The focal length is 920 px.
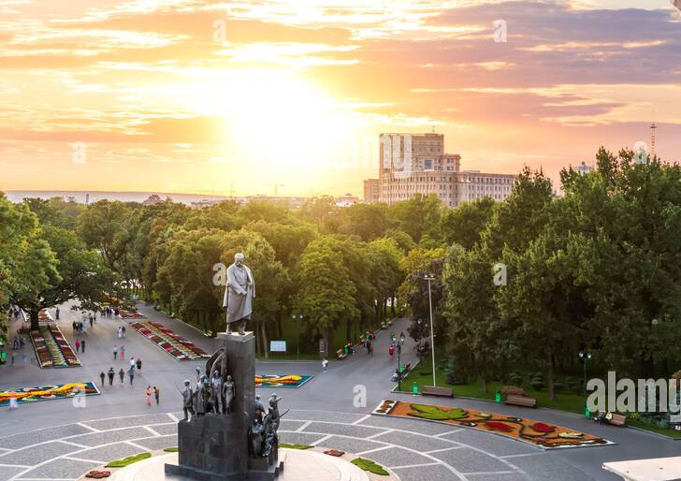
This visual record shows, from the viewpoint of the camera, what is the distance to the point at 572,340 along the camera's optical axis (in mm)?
44189

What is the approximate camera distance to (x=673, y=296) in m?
40.9

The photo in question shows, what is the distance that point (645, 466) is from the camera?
45.4ft

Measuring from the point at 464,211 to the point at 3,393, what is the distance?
3042cm

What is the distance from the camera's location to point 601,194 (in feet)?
143

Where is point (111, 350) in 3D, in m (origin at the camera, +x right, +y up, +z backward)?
(-15.17, -7.28, -61.89)

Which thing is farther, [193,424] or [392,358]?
[392,358]

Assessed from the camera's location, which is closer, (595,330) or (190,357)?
(595,330)

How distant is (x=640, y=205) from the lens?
4273cm

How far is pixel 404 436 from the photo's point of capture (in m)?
38.2

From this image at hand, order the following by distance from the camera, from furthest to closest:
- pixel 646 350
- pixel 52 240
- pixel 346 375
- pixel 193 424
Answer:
pixel 52 240, pixel 346 375, pixel 646 350, pixel 193 424

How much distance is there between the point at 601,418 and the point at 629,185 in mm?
11747

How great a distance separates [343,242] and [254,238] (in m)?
6.37

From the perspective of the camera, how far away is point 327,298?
2340 inches

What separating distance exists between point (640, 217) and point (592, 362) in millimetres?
9637

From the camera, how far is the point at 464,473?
1283 inches

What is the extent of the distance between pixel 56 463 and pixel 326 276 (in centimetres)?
2781

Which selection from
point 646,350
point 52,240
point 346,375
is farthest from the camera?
point 52,240

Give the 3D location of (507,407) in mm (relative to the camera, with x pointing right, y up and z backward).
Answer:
(7816, -7796, -43279)

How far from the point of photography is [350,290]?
2376 inches

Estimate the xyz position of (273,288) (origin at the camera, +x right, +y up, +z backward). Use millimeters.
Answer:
(-4373, -3146, -60703)

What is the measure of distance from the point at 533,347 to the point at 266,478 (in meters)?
17.9
